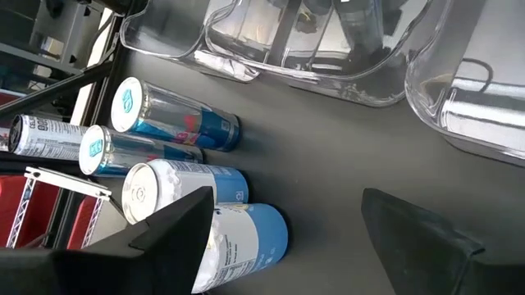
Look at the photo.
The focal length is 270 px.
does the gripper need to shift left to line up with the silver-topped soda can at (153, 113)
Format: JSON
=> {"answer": true}
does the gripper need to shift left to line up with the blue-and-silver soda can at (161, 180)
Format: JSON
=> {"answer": true}
